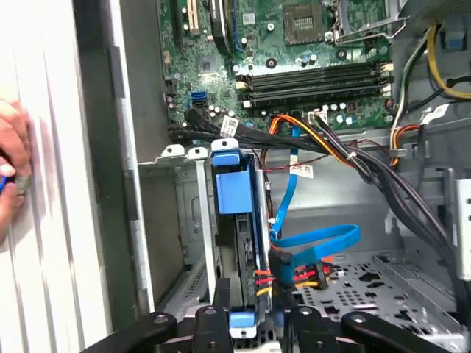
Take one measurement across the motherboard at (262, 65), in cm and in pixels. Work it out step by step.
Physical size ≈ 24.1 cm
Endpoints: (164, 65), (391, 65)
Size in pixels = 391 - 164 = 227 px
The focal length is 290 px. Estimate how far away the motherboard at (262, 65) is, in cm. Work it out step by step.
Depth = focal length · physical size / size in pixels = 290 · 24.1 / 227 = 30.8 cm
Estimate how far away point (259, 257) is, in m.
0.197
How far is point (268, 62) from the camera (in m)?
0.318
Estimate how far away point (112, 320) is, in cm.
18.2
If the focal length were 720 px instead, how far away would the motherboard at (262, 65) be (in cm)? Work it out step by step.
Depth = focal length · physical size / size in pixels = 720 · 24.1 / 227 = 76.4 cm
